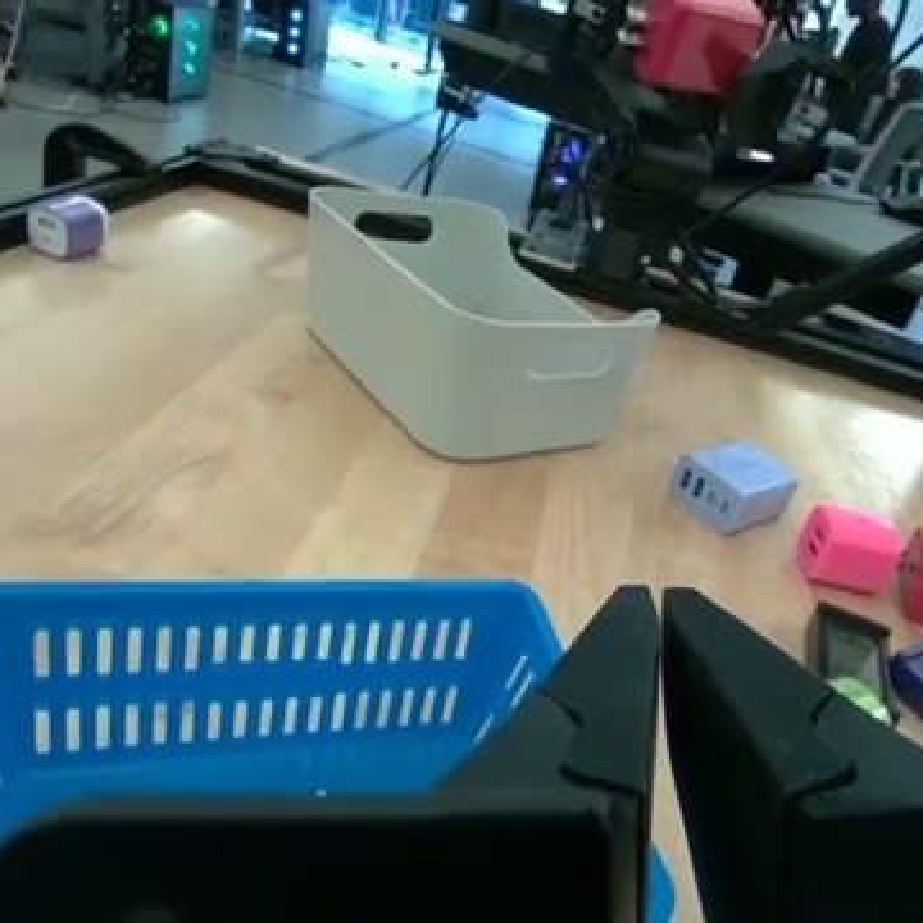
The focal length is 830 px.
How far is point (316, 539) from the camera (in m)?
0.35
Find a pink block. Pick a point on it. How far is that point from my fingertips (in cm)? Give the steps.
Where the fingertips would meet: at (655, 614), depth ~ 11.0 cm
Pink block: at (847, 552), depth ~ 41.6 cm
Forward = object depth - fingertip depth = 41.6 - 11.0 = 30.6 cm
Right of the fingertips ~ 12.4 cm
Down from the fingertips ~ 2.3 cm
Distance = sqrt(forward**2 + right**2 + down**2) = sqrt(30.6**2 + 12.4**2 + 2.3**2) = 33.1 cm
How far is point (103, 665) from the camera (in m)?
0.22
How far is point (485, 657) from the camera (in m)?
0.27
